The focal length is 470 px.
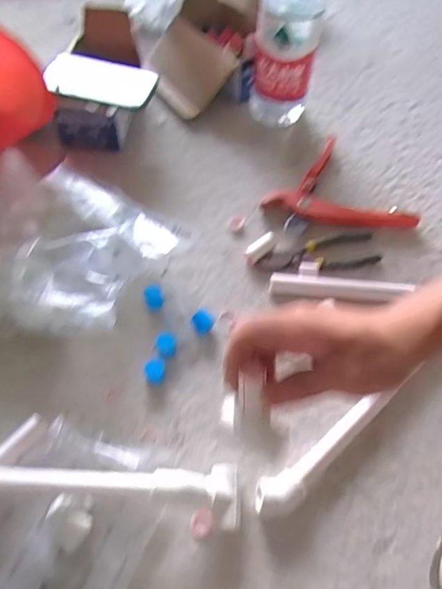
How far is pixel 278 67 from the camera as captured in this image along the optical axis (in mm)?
655

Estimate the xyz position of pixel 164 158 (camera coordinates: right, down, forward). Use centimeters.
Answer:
(-8.6, -20.8, 70.8)

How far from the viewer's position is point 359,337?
315mm

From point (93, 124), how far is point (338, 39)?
0.514 m

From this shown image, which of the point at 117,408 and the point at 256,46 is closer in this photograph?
the point at 117,408

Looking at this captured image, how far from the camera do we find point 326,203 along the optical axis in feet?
2.098

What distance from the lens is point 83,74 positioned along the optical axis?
68.3 centimetres

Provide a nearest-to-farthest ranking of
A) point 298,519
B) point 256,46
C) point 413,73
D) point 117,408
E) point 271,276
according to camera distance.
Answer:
point 298,519 → point 117,408 → point 271,276 → point 256,46 → point 413,73

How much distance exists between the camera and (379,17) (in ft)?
2.983

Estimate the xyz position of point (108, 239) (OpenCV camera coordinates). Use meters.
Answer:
(-0.131, -0.064, 0.542)

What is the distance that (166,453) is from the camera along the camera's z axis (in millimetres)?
480

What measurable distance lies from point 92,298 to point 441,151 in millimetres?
581

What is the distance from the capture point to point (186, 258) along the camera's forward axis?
24.33 inches

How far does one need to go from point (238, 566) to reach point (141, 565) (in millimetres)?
89

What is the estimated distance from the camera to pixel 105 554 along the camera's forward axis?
1.446 feet

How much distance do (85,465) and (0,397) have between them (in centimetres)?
14.0

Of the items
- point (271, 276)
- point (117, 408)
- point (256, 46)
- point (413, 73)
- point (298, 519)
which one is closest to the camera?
point (298, 519)

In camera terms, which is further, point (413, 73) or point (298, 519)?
point (413, 73)

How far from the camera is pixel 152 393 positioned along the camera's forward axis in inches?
20.42

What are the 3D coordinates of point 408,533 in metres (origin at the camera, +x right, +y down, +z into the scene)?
(0.181, 0.232, 0.450)

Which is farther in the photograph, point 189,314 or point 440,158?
point 440,158

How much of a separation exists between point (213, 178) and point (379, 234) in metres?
0.250

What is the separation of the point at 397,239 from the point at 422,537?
0.357 metres
